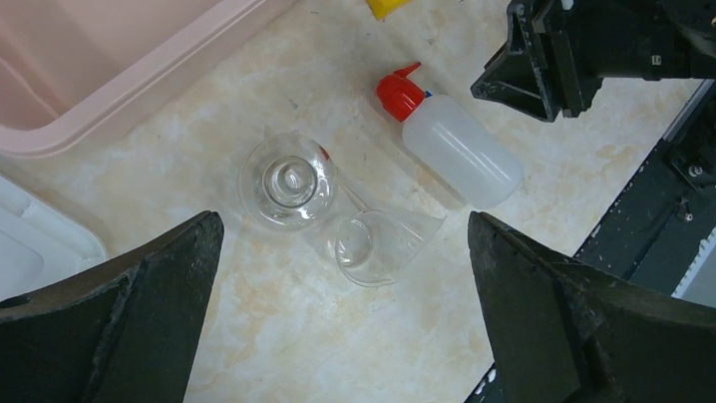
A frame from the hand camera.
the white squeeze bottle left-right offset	0.091 m right
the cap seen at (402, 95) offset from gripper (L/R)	0.051 m right
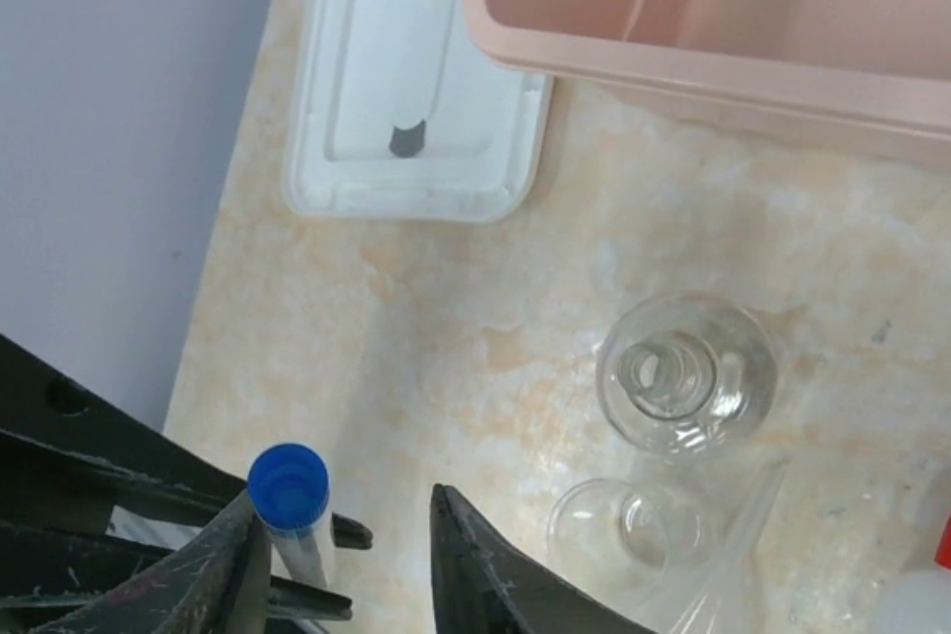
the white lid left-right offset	0.023 m right
